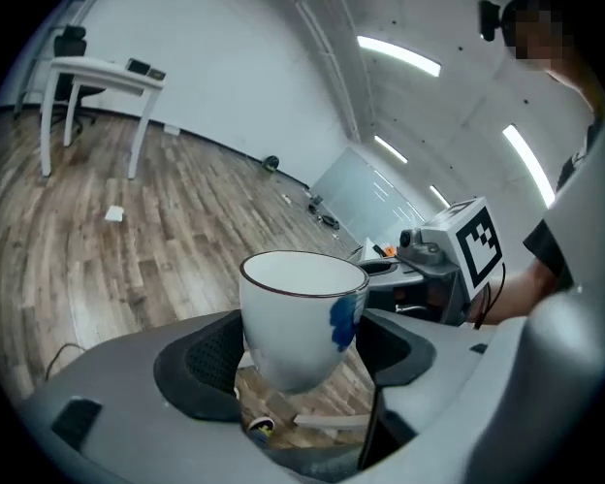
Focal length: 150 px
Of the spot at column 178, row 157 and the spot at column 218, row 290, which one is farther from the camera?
The spot at column 178, row 157.
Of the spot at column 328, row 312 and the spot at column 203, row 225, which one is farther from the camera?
The spot at column 203, row 225.
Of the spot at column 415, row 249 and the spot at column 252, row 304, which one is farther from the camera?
The spot at column 415, row 249.
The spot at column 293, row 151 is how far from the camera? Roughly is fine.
3.82 m.
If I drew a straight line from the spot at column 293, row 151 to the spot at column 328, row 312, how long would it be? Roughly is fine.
4.59 m.
